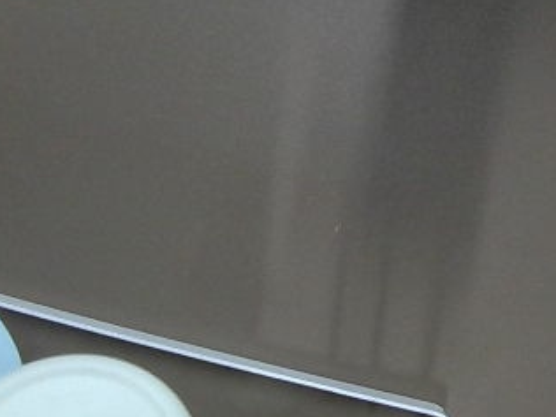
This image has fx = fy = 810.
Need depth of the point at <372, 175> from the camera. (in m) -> Somewhere near 0.325 m.
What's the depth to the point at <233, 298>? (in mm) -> I'd say 330 mm.
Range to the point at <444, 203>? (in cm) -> I'd estimate 32.4 cm.
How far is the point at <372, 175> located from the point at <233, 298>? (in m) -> Approximately 0.075 m.
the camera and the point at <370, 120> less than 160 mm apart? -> No
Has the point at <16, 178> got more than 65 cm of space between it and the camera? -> No
